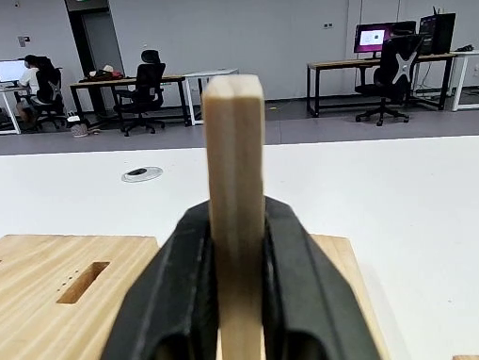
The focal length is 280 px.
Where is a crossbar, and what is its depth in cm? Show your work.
Position in the image: (234, 161)
Endpoints: (211, 227), (263, 225)
Span in pixels = sqrt((263 - 211)^2 + (227 - 225)^2) = 52 px
Real span: about 1.3 cm
Depth = focal length * real span / span in pixels = 280 * 1.3 / 52 = 7.0 cm
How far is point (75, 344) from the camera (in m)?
0.12
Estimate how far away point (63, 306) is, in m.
0.13
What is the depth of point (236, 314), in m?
0.08
